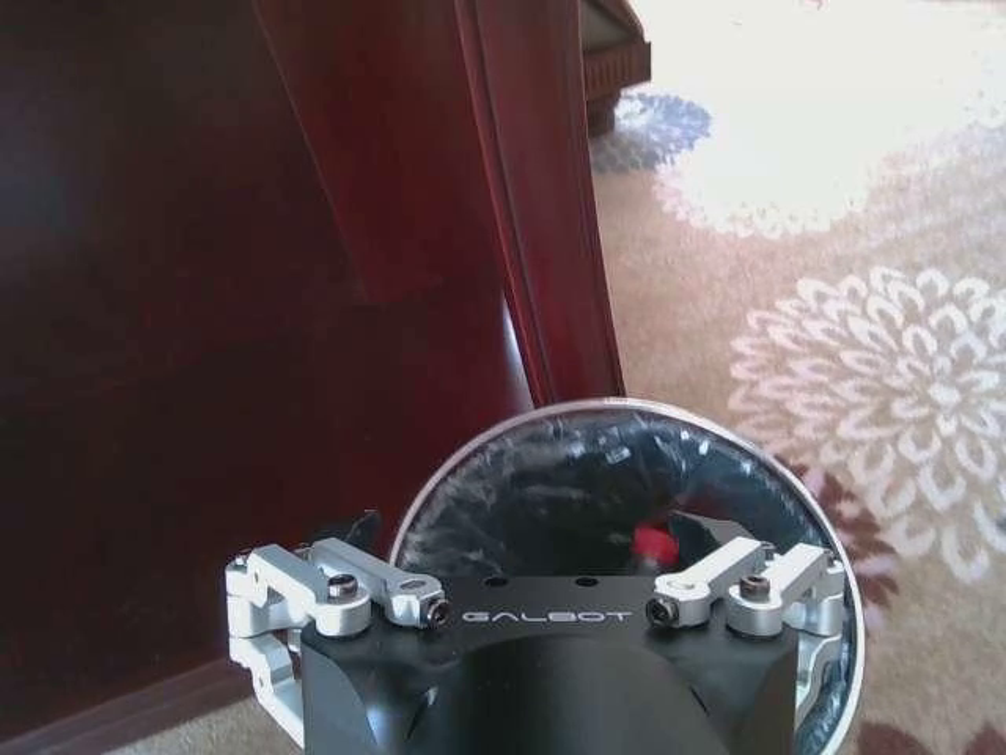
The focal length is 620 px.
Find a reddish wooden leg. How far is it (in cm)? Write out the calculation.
Location: (543, 268)
Endpoints: (492, 203), (594, 192)
Span in pixels = √((594 − 492)² + (203 − 192)²) = 103 px
Actual span ≈ 6.8 cm
Depth = focal length × actual span / span in pixels = 620 × 6.8 / 103 = 40.9 cm
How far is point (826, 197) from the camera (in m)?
1.001
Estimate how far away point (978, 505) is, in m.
0.586
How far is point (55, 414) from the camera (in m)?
0.767
